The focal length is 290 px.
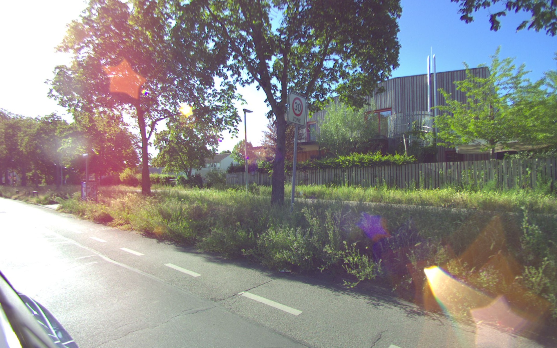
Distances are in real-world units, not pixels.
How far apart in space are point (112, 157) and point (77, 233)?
153 feet

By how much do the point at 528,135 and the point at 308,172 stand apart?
11.0 m

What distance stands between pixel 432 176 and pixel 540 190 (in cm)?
394

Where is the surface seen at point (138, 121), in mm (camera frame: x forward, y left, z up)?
(18030, 8471, 3119)

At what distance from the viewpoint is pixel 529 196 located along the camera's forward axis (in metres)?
10.8

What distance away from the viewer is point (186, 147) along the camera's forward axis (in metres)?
30.1

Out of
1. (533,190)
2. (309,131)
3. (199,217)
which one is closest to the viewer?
(199,217)

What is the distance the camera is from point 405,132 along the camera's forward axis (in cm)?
1874

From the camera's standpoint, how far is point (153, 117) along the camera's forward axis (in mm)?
17471

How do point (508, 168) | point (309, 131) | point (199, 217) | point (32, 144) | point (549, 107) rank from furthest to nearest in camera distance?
point (32, 144), point (309, 131), point (549, 107), point (508, 168), point (199, 217)

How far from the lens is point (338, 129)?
2041 centimetres

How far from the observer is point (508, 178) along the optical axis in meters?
12.4

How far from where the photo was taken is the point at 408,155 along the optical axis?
15.6 meters

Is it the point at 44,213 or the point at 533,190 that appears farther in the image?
the point at 44,213

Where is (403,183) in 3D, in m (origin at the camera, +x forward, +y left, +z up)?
(15.38, -6.85, -0.54)

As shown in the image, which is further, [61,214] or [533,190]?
[61,214]

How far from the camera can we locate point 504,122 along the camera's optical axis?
12103mm

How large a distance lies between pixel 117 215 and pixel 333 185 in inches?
437

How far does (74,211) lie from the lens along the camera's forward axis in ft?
41.1

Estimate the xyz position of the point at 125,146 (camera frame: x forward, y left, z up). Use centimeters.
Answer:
(5012, 2572, 443)

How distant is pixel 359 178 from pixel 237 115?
781cm

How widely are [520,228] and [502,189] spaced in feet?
33.7

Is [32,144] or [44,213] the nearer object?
[44,213]
